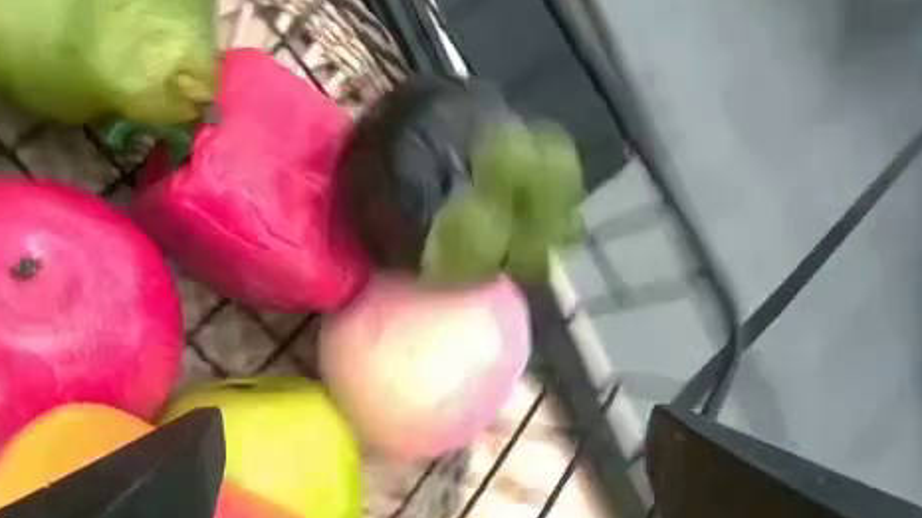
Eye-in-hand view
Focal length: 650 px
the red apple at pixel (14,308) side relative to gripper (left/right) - Left
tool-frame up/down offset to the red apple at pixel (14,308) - 0.3 inches up
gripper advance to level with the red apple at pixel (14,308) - 1.7 inches
